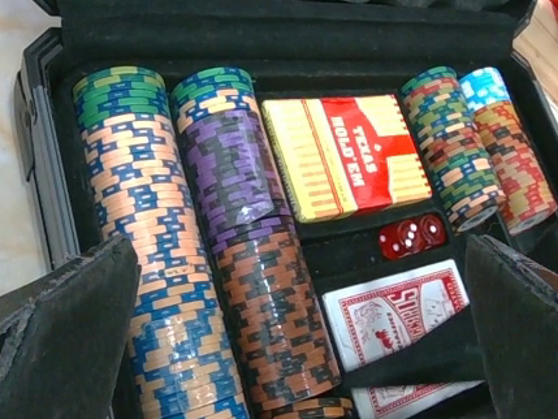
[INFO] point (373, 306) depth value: 10.8 in.
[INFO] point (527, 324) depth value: 4.2 in.
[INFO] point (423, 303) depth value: 11.4 in.
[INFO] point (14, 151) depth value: 9.7 in.
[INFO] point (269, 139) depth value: 11.1 in.
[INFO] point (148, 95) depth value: 9.1 in.
